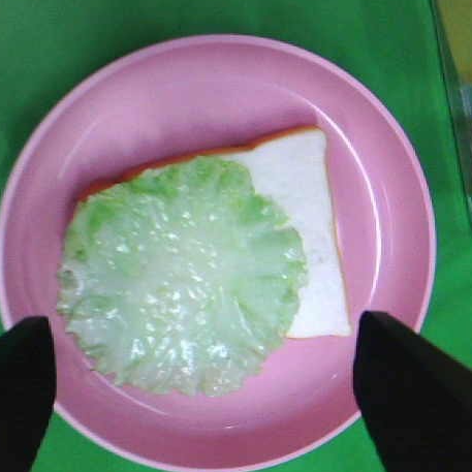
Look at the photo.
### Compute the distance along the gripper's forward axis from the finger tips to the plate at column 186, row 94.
14.1 centimeters forward.

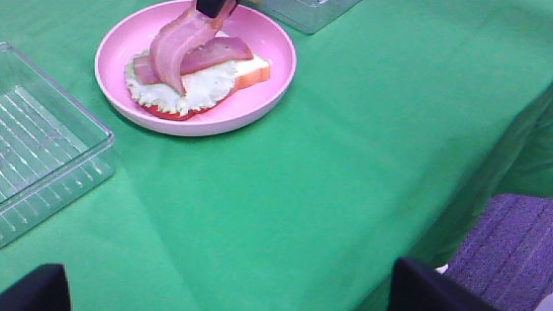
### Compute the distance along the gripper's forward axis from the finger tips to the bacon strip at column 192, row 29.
38.7 centimeters forward.

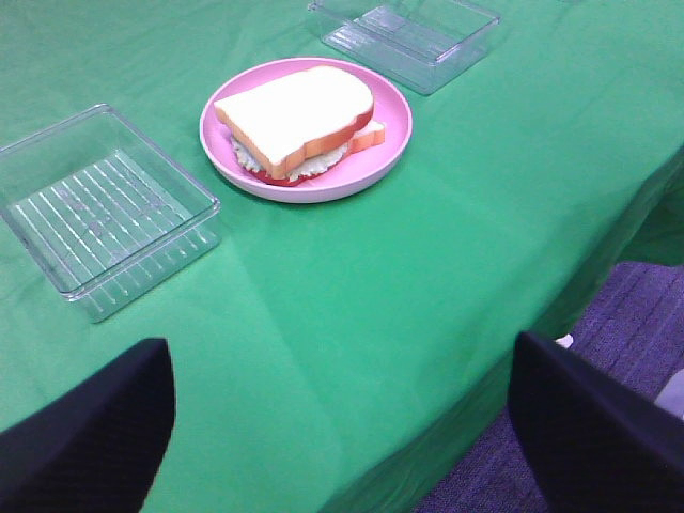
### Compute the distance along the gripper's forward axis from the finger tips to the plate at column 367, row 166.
40.5 centimeters forward.

